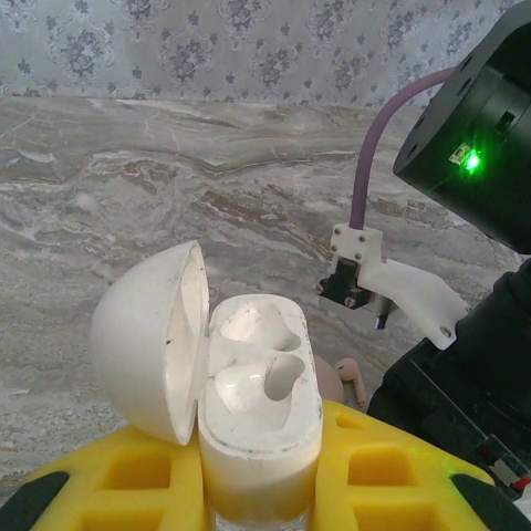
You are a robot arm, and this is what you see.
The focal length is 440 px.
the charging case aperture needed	44mm
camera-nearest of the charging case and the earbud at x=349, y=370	the charging case
